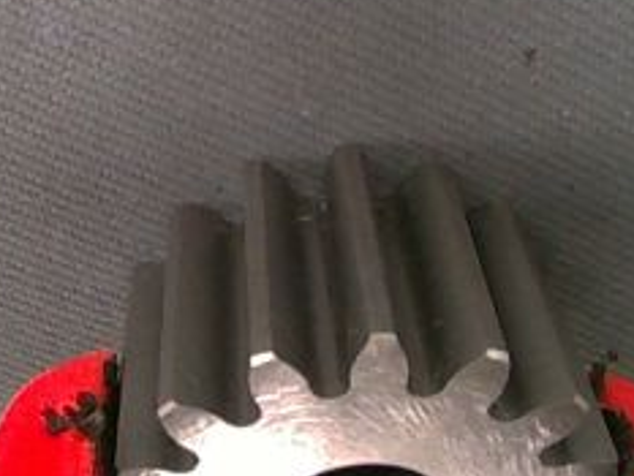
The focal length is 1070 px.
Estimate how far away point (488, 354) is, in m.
0.08
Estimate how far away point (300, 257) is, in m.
0.09
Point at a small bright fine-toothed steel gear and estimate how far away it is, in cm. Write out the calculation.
Pixel: (363, 425)
Edge pixels: (121, 412), (592, 398)
Size in pixels = √((592 - 121)² + (412 - 398)²) = 471 px
True size ≈ 3.7 cm
Distance = focal length · true size / size in pixels = 1070 · 3.7 / 471 = 8.4 cm
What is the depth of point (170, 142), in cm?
9.9
